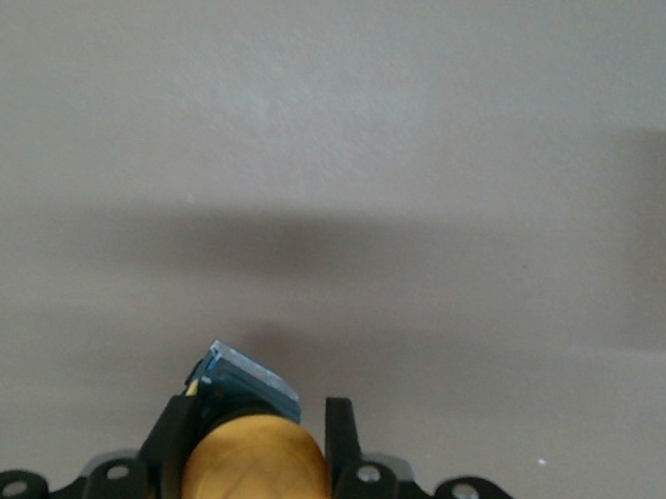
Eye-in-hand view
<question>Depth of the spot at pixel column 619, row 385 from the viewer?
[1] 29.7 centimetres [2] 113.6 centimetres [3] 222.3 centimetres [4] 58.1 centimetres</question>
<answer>[1]</answer>
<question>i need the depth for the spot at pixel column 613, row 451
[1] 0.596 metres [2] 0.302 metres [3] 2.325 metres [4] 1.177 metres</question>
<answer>[2]</answer>
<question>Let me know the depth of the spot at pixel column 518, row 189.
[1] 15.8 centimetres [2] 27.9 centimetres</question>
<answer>[2]</answer>
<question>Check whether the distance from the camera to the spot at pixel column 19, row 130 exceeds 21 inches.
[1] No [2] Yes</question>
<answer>[1]</answer>
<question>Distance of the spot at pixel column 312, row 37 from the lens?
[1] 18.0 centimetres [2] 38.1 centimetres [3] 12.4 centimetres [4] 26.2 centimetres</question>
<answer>[4]</answer>
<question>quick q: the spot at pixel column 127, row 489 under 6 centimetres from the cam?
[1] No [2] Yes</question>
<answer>[1]</answer>
